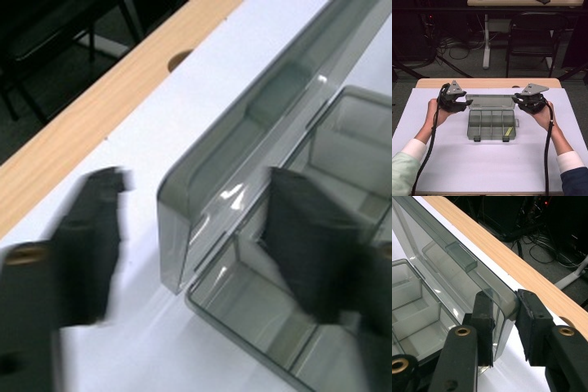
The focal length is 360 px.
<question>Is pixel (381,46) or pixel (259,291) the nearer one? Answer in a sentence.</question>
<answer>I'd say pixel (259,291).</answer>
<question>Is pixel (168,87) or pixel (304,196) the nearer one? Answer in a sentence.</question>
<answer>I'd say pixel (304,196).</answer>
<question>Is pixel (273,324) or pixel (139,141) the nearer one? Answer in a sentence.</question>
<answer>I'd say pixel (273,324).</answer>
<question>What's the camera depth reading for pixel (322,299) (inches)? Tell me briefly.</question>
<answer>Depth: 3.2 inches.</answer>
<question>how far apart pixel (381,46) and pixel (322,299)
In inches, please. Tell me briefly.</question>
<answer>Roughly 13.7 inches in a straight line.</answer>
